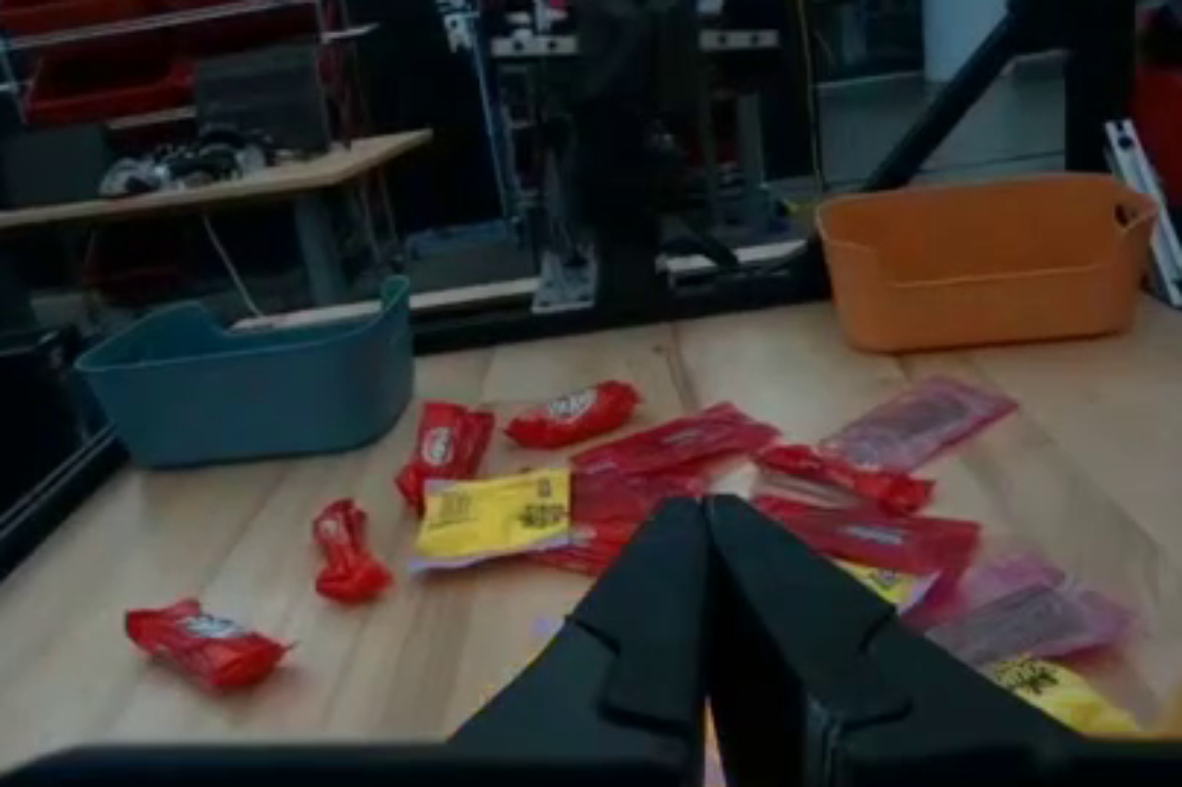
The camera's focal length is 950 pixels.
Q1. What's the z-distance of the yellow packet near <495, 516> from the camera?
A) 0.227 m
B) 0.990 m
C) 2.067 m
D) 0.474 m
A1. D) 0.474 m

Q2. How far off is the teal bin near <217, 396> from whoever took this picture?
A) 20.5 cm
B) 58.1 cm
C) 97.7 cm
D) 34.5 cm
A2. B) 58.1 cm

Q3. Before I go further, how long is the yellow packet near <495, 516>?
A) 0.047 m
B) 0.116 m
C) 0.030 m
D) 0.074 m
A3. D) 0.074 m

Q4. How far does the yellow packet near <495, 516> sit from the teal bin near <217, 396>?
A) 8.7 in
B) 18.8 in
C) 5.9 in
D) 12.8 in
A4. A) 8.7 in

